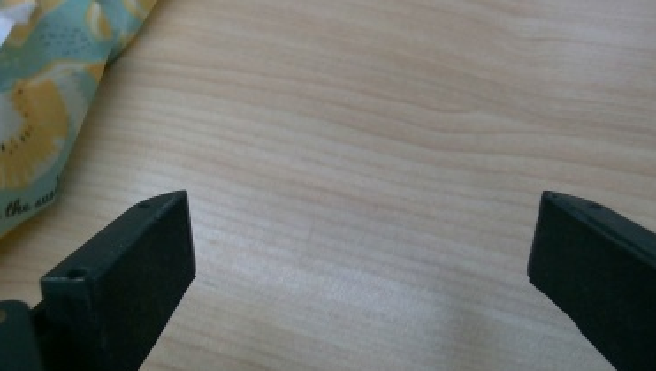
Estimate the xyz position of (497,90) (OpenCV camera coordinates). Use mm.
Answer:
(71, -40, 161)

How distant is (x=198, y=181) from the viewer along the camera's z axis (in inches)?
5.85

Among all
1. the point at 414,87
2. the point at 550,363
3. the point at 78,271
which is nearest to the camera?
the point at 78,271

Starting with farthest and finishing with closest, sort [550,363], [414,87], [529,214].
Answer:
1. [414,87]
2. [529,214]
3. [550,363]

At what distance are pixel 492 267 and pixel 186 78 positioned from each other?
148mm

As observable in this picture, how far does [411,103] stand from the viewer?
16.0 centimetres

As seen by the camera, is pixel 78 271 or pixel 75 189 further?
pixel 75 189

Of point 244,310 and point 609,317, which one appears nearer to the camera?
point 609,317

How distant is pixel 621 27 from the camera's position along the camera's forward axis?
0.567 ft

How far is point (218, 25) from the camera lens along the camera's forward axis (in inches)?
7.38

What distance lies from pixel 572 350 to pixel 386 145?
9.0 cm

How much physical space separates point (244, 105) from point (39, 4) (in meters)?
0.08

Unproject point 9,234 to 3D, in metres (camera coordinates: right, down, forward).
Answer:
(-0.118, 0.018, 0.142)

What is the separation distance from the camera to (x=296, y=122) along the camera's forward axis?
0.16 m

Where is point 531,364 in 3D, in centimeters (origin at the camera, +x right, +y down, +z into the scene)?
(6.1, 5.4, 11.4)

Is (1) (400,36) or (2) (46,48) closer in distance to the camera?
(2) (46,48)

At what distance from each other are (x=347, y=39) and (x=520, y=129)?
0.282 feet

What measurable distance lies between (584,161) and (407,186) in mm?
68

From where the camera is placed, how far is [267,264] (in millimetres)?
132

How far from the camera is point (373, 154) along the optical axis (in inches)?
5.89

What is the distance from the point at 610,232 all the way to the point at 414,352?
0.07 meters

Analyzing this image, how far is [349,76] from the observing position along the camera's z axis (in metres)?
0.17

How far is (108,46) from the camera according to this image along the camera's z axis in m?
0.16
